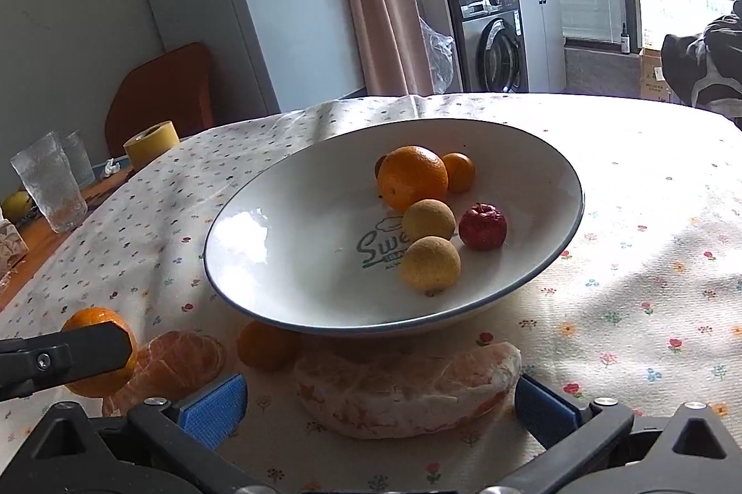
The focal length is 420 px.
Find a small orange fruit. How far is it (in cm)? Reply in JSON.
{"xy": [411, 173], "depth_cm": 22.9}
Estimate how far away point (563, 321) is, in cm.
17.2
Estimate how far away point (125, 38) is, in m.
1.01
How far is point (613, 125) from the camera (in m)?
0.32
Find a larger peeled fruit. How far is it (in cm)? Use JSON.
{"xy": [367, 395], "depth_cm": 14.1}
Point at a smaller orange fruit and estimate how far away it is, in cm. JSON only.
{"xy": [106, 387], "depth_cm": 14.1}
